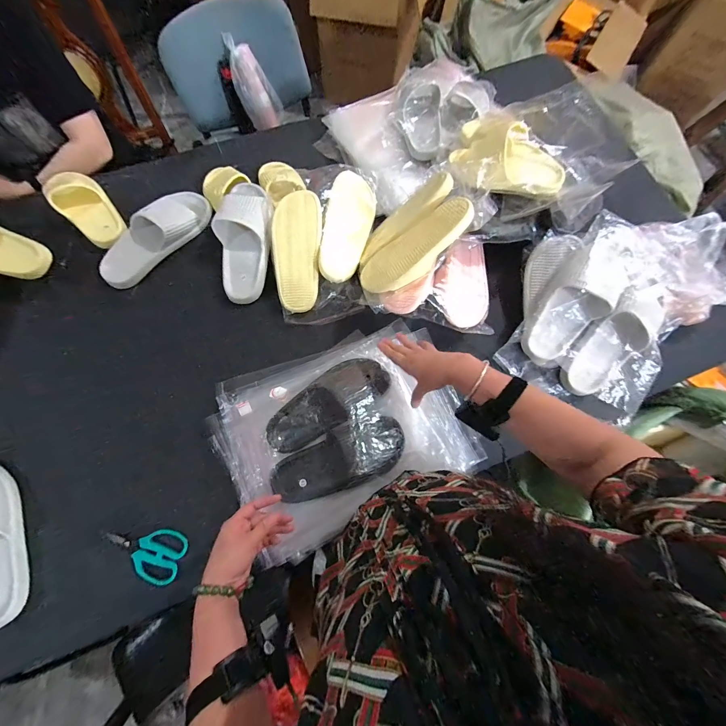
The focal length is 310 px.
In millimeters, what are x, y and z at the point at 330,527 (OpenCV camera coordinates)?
(-64, 324, 606)

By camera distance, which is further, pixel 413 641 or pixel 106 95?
pixel 106 95

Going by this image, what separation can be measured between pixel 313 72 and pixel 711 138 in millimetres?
2264

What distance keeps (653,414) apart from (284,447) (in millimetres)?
980

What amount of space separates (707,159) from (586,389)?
2.326m

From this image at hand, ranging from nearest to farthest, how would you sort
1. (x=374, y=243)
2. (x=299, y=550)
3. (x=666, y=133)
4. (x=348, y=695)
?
(x=348, y=695) < (x=299, y=550) < (x=374, y=243) < (x=666, y=133)

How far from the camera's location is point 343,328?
689mm

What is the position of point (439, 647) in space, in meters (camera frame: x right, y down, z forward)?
(0.048, 0.180, 0.195)

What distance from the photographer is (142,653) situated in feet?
2.703

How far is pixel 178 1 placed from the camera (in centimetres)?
152.3

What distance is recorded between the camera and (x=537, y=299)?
640mm

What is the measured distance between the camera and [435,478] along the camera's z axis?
409 millimetres

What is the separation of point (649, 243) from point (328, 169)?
27.08 inches

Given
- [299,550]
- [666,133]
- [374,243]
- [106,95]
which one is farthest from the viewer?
[106,95]

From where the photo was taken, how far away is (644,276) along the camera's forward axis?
1.958 feet

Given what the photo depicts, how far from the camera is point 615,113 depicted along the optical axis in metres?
1.081

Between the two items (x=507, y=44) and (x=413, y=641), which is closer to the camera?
(x=413, y=641)

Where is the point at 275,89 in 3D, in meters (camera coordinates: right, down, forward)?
(-0.345, -1.079, 1.212)

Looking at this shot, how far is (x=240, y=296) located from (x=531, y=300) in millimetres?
634

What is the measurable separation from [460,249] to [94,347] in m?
0.865

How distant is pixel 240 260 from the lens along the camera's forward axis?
69.6 centimetres

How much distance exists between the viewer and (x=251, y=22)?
106.3 cm

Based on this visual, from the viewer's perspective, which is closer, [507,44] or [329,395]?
[329,395]
